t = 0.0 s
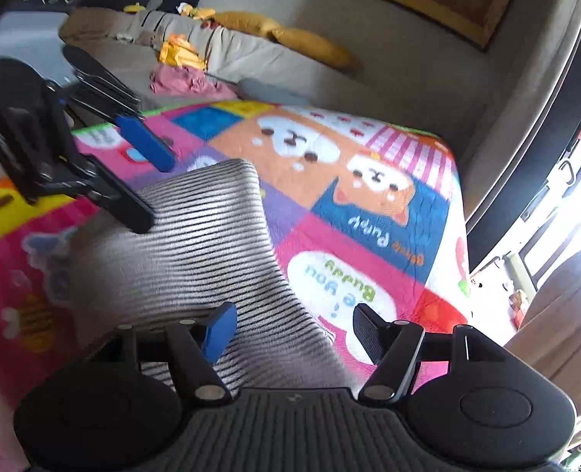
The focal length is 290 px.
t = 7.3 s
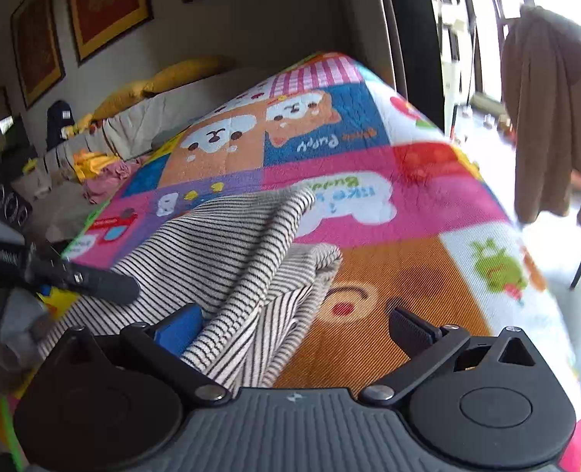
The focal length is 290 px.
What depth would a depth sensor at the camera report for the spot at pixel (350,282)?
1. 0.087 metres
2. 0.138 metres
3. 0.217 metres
3

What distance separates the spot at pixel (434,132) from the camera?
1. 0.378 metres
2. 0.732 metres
1

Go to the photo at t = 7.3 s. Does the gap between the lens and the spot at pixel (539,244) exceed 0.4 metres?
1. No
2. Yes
2

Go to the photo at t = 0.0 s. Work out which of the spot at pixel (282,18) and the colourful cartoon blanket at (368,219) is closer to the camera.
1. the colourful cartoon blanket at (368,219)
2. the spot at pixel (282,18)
1

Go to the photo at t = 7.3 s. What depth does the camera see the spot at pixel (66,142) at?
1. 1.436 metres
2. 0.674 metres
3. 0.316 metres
1

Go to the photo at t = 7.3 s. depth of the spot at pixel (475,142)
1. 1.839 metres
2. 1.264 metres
1

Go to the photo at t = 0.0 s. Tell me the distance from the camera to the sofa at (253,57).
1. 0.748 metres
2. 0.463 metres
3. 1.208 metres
3

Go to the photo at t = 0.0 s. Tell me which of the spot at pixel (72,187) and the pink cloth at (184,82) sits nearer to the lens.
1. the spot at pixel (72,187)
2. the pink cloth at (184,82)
1

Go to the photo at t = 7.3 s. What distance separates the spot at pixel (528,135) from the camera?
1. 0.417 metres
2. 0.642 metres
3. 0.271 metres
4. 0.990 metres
2

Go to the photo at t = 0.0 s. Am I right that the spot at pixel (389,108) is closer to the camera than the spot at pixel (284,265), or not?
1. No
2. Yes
1

